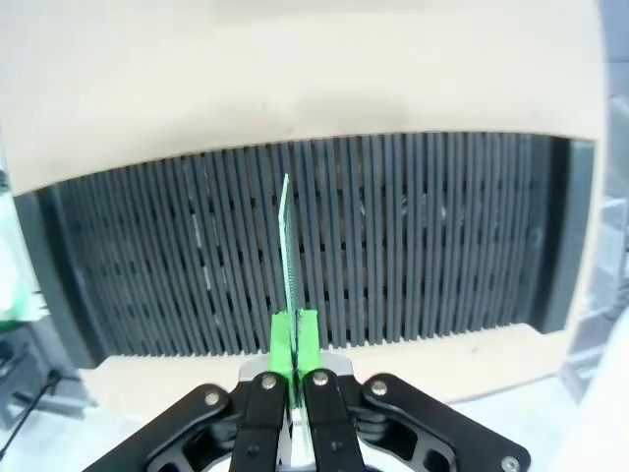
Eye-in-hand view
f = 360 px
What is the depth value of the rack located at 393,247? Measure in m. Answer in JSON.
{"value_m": 0.27}
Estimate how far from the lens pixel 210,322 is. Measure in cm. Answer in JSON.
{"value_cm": 29}
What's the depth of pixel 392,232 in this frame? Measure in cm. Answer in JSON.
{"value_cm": 26}
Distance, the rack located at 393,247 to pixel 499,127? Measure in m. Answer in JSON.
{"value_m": 0.13}
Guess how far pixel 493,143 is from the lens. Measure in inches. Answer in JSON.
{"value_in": 9}
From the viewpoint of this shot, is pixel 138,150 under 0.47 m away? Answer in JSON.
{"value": true}
